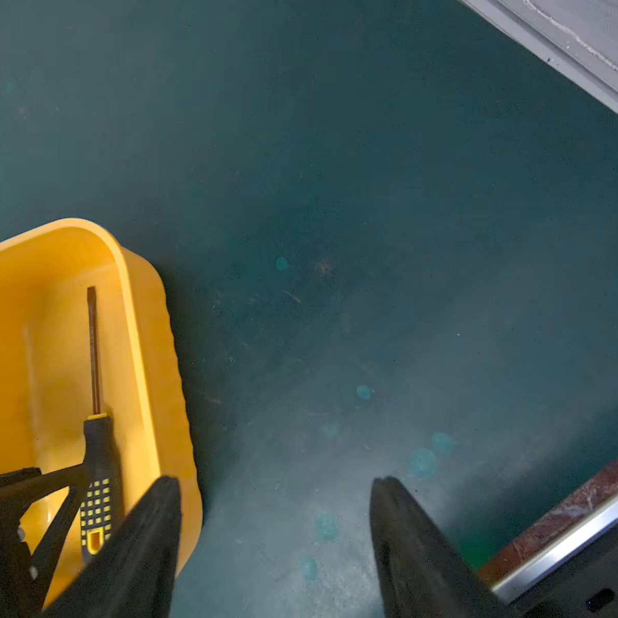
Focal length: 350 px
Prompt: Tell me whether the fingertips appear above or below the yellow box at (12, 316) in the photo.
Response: below

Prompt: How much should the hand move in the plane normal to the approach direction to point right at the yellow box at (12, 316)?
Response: left 225mm and down 57mm

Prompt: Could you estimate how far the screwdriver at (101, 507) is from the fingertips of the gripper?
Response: 226mm

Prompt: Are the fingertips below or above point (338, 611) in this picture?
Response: above

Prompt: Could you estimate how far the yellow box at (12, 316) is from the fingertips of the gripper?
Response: 310mm

